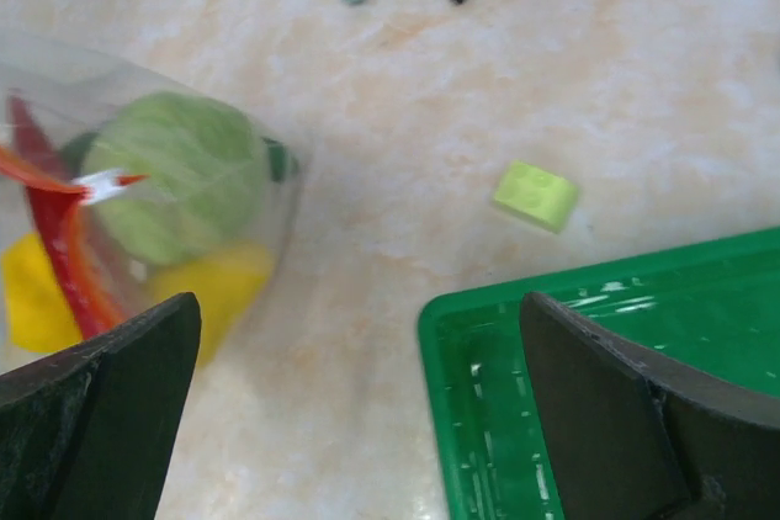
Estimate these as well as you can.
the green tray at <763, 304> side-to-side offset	Right by 23.4cm.
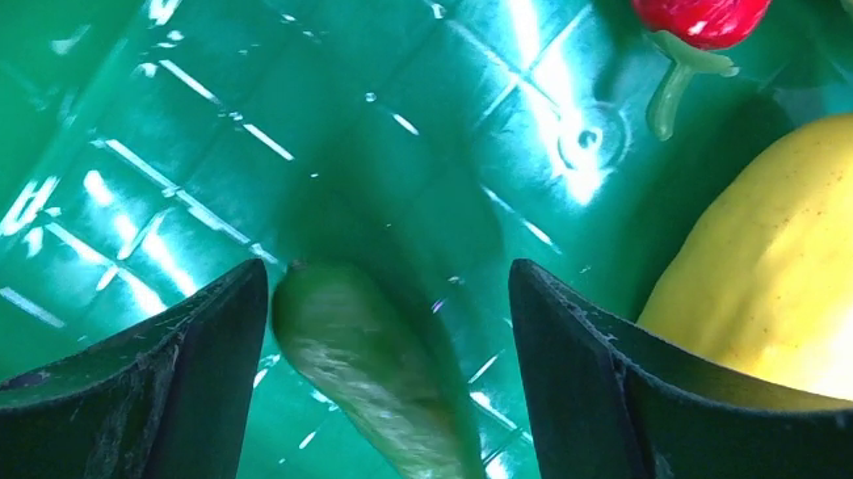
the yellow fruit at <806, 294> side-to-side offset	Right by 8.5cm.
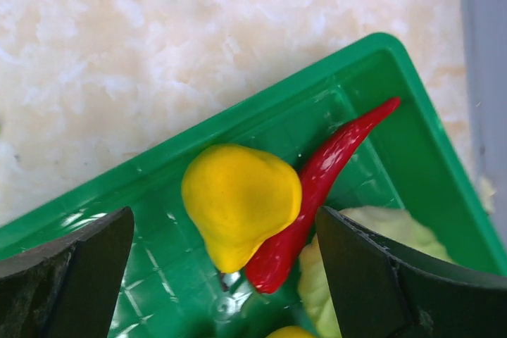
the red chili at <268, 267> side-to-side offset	Right by 2.8cm.
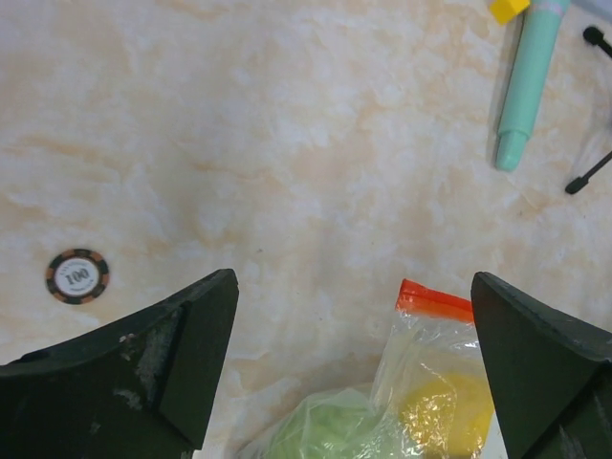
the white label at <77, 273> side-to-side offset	Left by 19.6cm.
